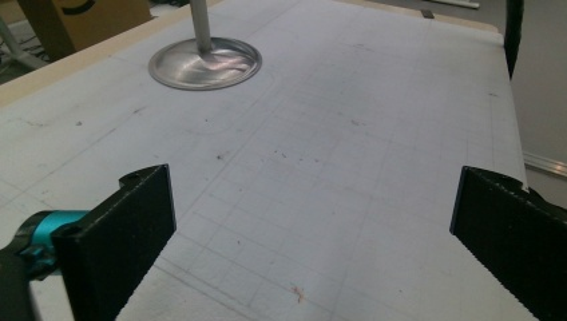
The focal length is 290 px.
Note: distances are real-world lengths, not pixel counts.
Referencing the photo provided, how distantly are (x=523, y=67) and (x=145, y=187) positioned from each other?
222.0 cm

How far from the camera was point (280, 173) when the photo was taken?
0.26m

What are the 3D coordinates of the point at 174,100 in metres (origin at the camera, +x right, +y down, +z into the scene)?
(-0.123, -0.067, 0.326)

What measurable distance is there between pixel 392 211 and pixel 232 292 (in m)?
0.14

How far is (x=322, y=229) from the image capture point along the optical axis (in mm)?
217

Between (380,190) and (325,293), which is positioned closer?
(325,293)

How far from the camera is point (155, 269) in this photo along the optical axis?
19.0cm

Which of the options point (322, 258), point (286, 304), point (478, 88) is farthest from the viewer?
point (478, 88)

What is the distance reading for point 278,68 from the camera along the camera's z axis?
386 millimetres

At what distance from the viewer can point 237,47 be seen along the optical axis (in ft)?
1.37

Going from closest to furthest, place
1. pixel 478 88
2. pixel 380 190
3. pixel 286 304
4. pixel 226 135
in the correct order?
1. pixel 286 304
2. pixel 380 190
3. pixel 226 135
4. pixel 478 88

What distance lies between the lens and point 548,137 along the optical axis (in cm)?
123.9

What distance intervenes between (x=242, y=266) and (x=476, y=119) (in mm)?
301

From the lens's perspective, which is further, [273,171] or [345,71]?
[345,71]

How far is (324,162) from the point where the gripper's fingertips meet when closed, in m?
0.15

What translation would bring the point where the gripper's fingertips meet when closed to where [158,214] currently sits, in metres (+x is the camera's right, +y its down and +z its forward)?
(-0.046, 0.008, -0.029)

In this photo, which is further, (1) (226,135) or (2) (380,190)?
(1) (226,135)

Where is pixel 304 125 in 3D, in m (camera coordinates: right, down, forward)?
(0.021, -0.037, 0.304)

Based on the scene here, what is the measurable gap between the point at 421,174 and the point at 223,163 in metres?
0.18

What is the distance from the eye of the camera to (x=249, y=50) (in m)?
0.41

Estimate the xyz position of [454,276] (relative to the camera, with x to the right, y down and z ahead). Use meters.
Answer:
(0.115, 0.079, 0.195)

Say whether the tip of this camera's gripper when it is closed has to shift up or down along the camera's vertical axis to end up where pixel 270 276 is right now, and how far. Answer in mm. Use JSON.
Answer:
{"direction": "down", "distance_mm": 69}

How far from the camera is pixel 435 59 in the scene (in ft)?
1.40

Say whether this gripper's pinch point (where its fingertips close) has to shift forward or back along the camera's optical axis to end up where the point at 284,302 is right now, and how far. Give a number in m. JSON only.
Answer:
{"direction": "forward", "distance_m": 0.066}

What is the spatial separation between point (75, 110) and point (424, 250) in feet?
1.17

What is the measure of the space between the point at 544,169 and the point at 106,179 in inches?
57.16

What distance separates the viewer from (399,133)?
30.1 cm
